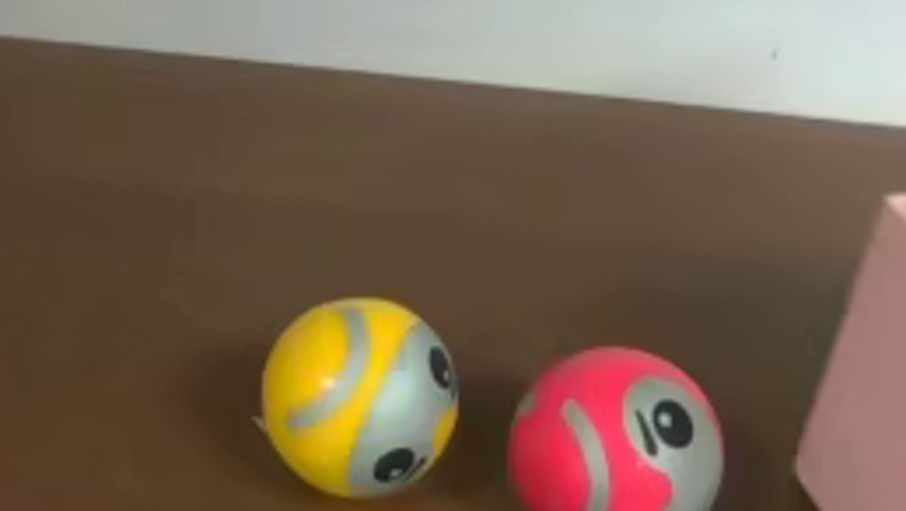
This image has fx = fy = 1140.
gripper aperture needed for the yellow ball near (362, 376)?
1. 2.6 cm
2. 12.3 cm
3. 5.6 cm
3
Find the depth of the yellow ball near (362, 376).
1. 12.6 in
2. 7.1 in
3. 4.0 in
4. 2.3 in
1
